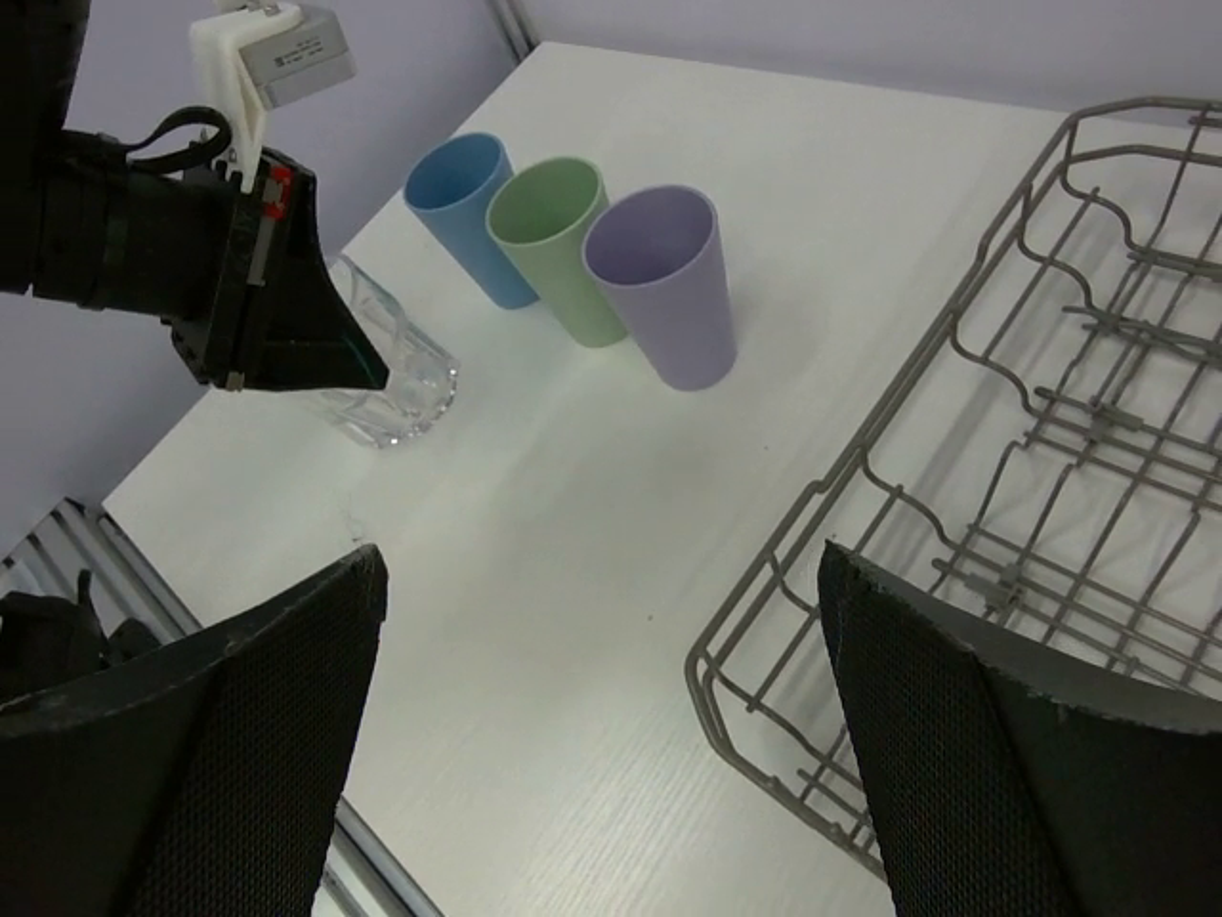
Someone meant to say 'the right one' of the blue cup seen at (461, 170) and the upended lilac cup seen at (652, 253), as the camera sees them, but said 'the left one' by mistake. Which did they intend, the upended lilac cup seen at (652, 253) or the blue cup seen at (461, 170)? -> the upended lilac cup
If this photo is mirrored horizontally, which side of the blue cup seen at (461, 170) will the upended lilac cup seen at (652, 253) be on, left or right? -> left
Were the photo reflected across its horizontal midline, where would the dish rack seen at (1028, 472) end up, left or right? -> right
